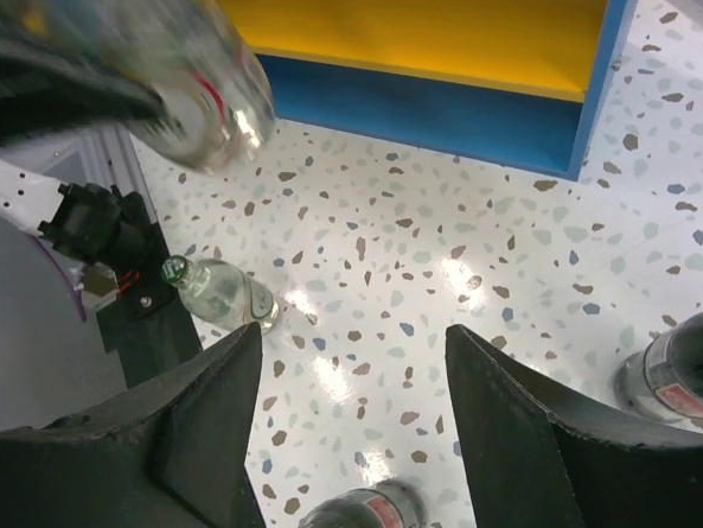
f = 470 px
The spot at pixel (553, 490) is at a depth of 2.6 in.
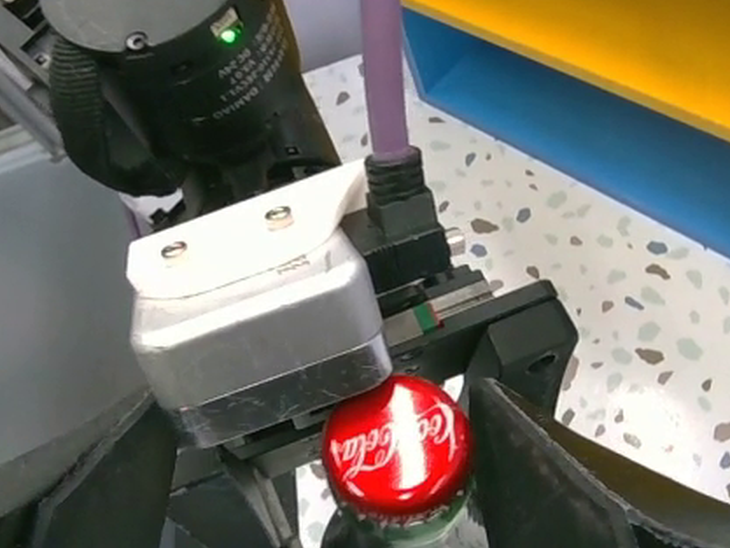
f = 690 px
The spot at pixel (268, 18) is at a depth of 6.6 in.
